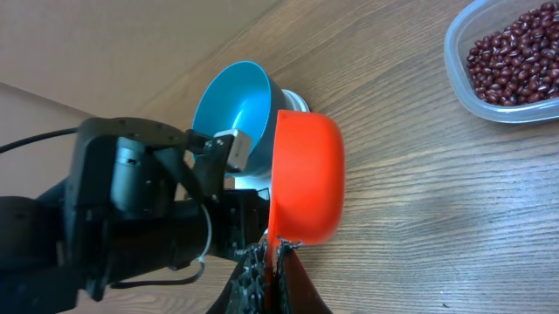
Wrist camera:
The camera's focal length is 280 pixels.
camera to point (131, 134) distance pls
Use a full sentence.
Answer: The camera is separated from point (131, 134) by 18.5 cm.
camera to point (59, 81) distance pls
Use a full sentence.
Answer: The camera is separated from point (59, 81) by 76.0 cm.
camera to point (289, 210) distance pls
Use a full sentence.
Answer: The camera is separated from point (289, 210) by 9.7 cm.
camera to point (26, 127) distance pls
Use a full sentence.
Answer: The camera is separated from point (26, 127) by 81.6 cm.
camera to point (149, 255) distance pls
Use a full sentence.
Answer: The camera is separated from point (149, 255) by 21.3 cm.
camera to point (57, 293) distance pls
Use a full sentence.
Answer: The camera is separated from point (57, 293) by 17.4 cm.
